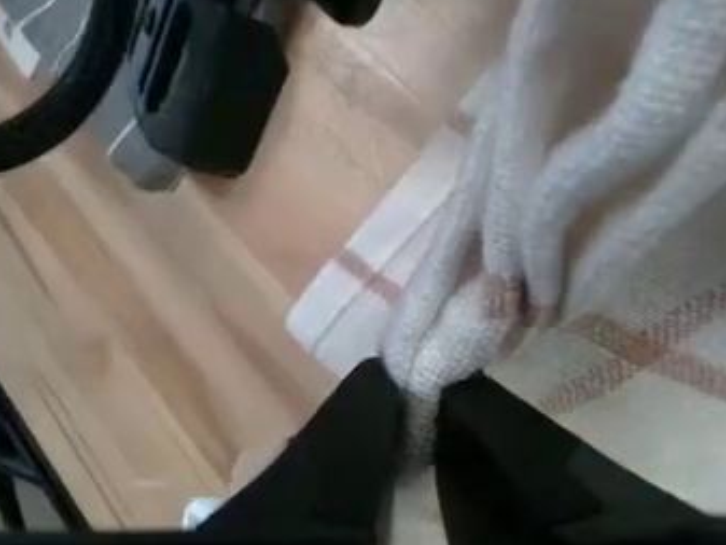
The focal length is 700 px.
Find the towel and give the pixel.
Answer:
[457, 337]

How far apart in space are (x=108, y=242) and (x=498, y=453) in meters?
0.289

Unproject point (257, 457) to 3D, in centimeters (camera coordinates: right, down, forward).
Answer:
(-4.3, 7.6, 28.3)

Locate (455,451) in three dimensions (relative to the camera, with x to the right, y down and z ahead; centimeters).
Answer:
(1.1, 2.2, 8.6)

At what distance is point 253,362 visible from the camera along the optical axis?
0.281 metres

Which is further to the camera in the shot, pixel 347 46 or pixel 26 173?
pixel 26 173

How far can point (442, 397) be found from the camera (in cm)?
9.1

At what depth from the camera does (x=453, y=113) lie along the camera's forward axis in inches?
8.72

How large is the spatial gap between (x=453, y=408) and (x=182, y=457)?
0.252 meters

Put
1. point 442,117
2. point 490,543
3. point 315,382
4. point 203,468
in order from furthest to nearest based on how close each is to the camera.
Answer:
point 203,468
point 315,382
point 442,117
point 490,543

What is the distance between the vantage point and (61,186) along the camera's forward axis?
0.343 metres

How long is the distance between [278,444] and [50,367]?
0.158 metres

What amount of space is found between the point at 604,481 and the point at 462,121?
0.167 metres

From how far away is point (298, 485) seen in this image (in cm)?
6.4

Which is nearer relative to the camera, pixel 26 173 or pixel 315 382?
pixel 315 382

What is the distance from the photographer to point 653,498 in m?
0.063

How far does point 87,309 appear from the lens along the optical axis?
34.0 centimetres

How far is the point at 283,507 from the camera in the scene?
0.060 meters
